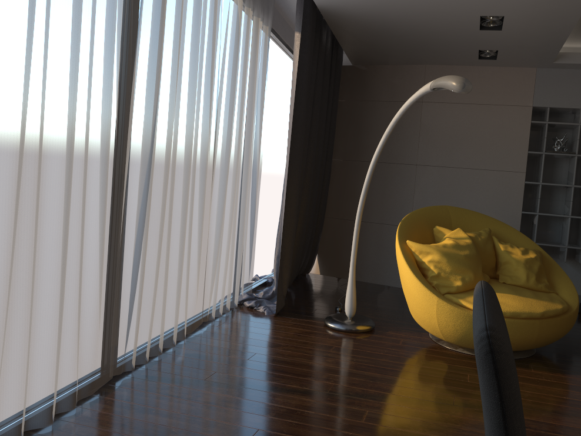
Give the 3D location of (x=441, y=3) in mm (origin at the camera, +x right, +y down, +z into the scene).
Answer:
(1113, -1581, 3692)

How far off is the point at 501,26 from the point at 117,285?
11.6ft

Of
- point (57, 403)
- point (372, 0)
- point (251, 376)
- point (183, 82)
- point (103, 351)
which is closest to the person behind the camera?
point (57, 403)

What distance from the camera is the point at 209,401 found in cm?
259

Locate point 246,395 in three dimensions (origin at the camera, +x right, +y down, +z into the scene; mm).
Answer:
(-223, 901, 2688)

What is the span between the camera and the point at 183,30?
121 inches

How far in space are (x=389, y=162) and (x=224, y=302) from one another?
2.63 m

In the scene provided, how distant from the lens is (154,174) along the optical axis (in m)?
2.98

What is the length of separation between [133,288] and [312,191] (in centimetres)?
284

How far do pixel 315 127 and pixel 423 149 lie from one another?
1.37 meters

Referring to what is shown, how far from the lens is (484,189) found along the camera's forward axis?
5386 millimetres

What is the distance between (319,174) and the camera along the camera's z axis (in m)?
5.38

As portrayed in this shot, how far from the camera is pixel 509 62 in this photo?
5.06 metres

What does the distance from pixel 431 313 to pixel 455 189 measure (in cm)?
249

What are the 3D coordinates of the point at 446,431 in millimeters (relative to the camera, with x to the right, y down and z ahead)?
(725, 1000, 2369)

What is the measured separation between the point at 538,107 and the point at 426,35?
1641 millimetres

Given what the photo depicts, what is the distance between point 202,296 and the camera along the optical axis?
148 inches

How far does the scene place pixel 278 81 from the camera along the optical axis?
5273 mm

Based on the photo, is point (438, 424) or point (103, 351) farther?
point (103, 351)

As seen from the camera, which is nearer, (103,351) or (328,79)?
(103,351)

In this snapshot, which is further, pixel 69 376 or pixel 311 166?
pixel 311 166

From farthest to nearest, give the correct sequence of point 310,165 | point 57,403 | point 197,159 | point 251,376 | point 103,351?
1. point 310,165
2. point 197,159
3. point 251,376
4. point 103,351
5. point 57,403

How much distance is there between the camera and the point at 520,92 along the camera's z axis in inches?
206
